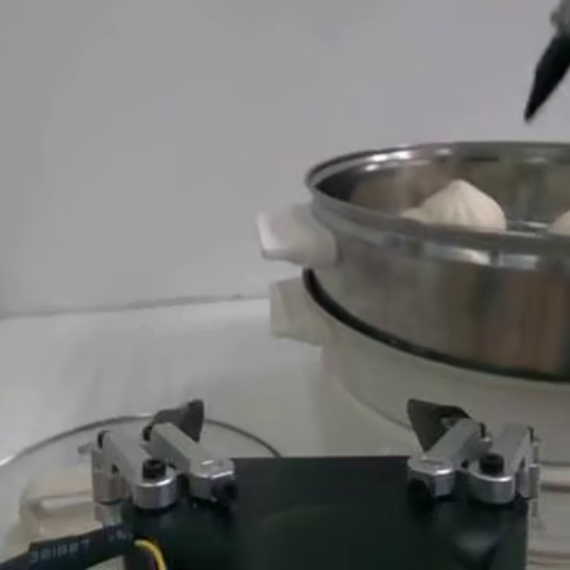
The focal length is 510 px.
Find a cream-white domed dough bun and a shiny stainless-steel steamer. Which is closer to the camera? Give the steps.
Cream-white domed dough bun: at (459, 205), depth ~ 40.7 cm
Shiny stainless-steel steamer: at (528, 304), depth ~ 23.3 cm
Depths: 23.3 < 40.7
Closer: shiny stainless-steel steamer
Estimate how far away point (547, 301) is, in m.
0.229
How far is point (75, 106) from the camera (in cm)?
58.7
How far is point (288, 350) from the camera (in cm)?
57.0
